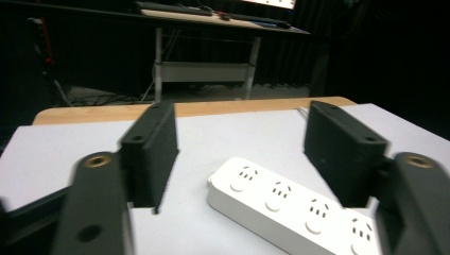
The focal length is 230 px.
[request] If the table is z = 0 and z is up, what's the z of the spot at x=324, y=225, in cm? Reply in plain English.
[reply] Its height is 2.8 centimetres.
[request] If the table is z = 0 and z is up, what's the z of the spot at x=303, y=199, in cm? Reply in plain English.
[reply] It's 2.8 centimetres up.
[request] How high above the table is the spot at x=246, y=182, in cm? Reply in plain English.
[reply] It's 2.9 centimetres up.
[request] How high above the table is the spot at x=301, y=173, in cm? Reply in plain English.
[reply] Its height is 0.0 centimetres.
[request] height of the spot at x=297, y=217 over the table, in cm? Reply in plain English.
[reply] It's 2.8 centimetres up.
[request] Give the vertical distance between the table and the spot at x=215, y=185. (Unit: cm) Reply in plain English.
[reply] It's 3.0 centimetres up.
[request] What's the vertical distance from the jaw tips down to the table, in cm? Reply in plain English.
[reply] The drop is 15.4 centimetres.
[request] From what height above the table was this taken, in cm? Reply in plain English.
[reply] It's 20.8 centimetres up.
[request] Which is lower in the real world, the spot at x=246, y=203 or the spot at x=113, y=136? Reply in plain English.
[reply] It's the spot at x=113, y=136.
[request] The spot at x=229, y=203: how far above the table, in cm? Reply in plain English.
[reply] It's 2.0 centimetres up.
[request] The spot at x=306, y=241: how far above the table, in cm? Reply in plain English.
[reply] Its height is 2.4 centimetres.
